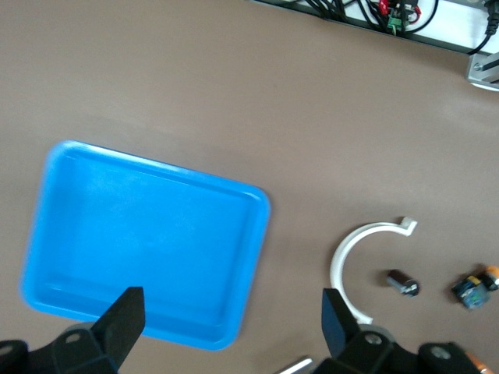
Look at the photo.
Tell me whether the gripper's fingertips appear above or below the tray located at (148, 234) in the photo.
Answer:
Below.
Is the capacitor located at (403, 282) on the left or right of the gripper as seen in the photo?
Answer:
Right!
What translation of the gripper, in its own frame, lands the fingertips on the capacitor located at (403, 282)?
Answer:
0.242 m to the right; 0.105 m down; 0.289 m forward.
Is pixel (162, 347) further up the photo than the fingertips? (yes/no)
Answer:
No.
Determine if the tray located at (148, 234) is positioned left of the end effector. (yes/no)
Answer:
Yes.
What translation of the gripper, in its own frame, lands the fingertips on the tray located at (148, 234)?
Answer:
0.154 m to the left; 0.035 m down; 0.312 m forward.
